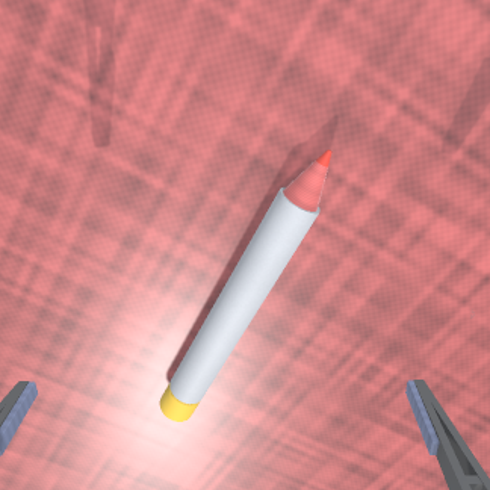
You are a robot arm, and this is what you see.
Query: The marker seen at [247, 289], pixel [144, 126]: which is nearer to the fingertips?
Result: the marker seen at [247, 289]
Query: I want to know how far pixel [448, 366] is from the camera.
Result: 17.1 centimetres
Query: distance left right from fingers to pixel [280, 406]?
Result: 1.8 centimetres to the right
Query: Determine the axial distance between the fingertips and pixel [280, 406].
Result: 4.7 centimetres
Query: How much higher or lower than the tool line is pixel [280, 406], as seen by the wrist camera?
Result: 5.5 centimetres down
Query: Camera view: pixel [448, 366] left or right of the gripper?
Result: right
